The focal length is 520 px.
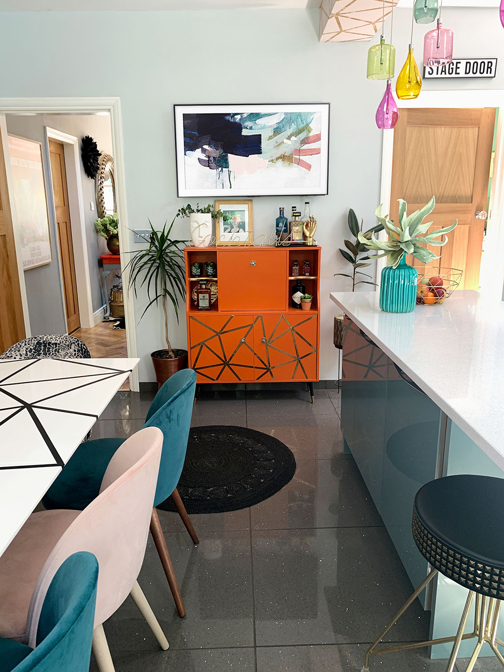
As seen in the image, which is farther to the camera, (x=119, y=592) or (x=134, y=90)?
(x=134, y=90)

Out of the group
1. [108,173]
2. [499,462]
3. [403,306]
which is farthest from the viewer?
[108,173]

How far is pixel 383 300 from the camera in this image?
257cm

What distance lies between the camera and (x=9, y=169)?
4.23 meters

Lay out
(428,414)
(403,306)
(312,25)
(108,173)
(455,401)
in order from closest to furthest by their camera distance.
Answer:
(455,401), (428,414), (403,306), (312,25), (108,173)

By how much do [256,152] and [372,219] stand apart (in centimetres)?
106

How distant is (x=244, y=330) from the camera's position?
156 inches

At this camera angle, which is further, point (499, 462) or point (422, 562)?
point (422, 562)

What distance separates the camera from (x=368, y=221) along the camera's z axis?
4.17 meters

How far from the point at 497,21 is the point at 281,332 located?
9.04ft

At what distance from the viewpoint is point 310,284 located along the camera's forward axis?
4242 millimetres

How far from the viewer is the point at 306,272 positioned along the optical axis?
4113mm

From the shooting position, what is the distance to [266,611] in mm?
1968

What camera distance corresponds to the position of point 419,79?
230cm

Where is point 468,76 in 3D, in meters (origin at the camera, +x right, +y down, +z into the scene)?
(1.62, -1.94, 3.91)

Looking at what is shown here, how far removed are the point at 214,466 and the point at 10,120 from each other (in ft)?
12.1

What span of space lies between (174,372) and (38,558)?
2652mm

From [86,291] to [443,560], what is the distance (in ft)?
19.5

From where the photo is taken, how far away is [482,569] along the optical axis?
3.83 feet

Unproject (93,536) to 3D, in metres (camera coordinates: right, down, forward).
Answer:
(-0.35, 0.44, 1.16)

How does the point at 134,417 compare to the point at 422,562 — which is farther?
the point at 134,417

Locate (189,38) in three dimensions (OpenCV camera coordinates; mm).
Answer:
(-455, -2177, 3820)

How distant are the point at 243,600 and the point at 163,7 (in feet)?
12.5
